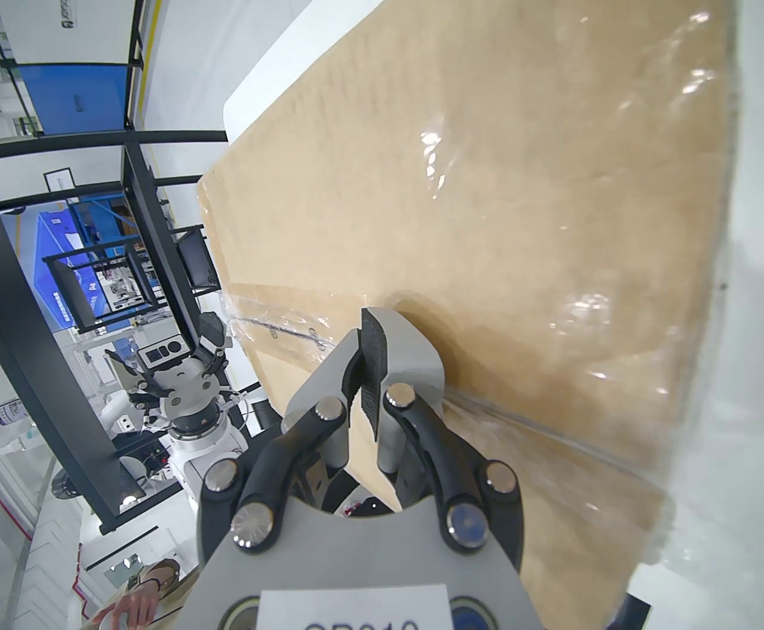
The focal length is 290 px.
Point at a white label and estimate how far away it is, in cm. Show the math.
Location: (407, 607)
Opposite edges: (259, 607), (449, 607)
Apparent size = 449 - 259 = 190 px
Actual size ≈ 3.3 cm
Depth = focal length × actual size / apparent size = 290 × 3.3 / 190 = 5.0 cm
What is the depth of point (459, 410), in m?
0.131
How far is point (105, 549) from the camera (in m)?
3.109
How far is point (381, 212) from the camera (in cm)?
13.1
